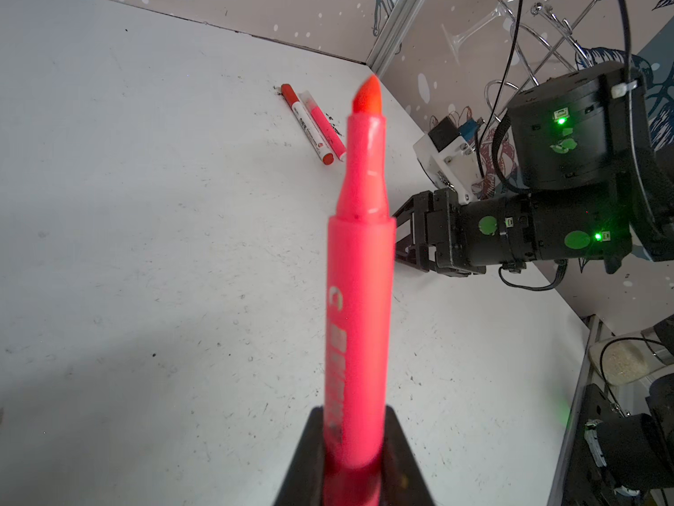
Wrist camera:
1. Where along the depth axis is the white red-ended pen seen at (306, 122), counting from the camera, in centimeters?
Approximately 42 cm
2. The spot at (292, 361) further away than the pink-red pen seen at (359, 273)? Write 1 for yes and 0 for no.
1
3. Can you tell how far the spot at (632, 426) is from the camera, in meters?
Approximately 0.32 m
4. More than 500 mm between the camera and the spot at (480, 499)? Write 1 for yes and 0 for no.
0
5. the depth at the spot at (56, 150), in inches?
Approximately 10 in
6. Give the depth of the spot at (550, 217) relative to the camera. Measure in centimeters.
Approximately 22 cm
